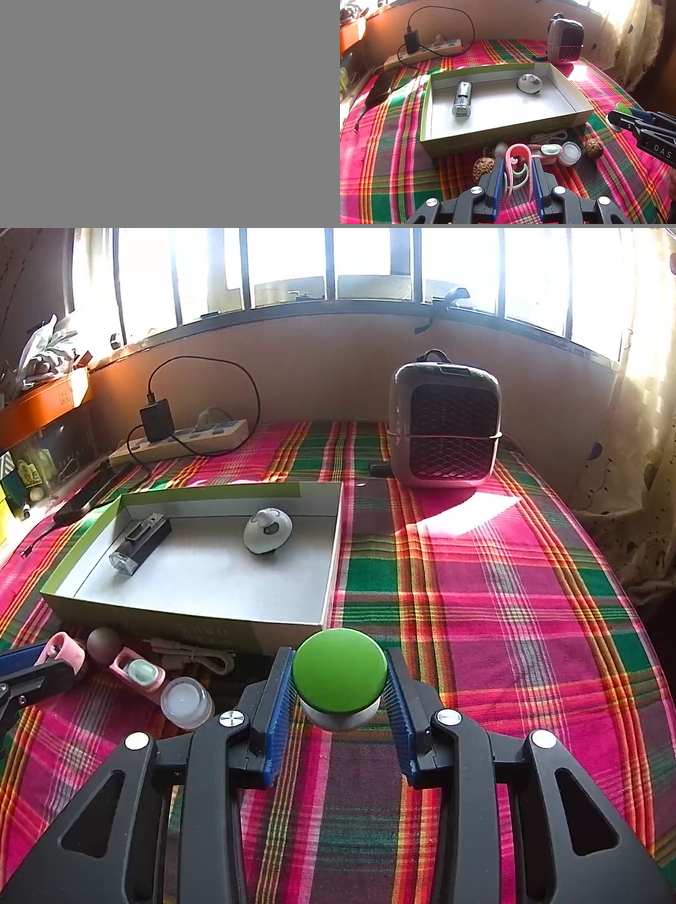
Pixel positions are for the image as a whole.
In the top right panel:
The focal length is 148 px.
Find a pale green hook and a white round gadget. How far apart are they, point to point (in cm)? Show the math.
Pale green hook: pixel (520, 177), depth: about 11.8 cm
White round gadget: pixel (529, 83), depth: about 25.8 cm
Difference across the image: about 11.9 cm
Depth difference = 25.8 - 11.8 = 14.0 cm
Straight-line distance = sqrt(difference across the image^2 + depth difference^2) = sqrt(11.9^2 + 14.0^2) = 18.4 cm
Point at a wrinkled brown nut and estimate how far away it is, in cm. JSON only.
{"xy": [482, 168], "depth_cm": 13.5}
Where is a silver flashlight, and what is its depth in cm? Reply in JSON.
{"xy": [461, 99], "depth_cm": 20.1}
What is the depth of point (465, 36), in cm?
44.1
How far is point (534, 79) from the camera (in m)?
0.261
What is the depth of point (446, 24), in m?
0.381
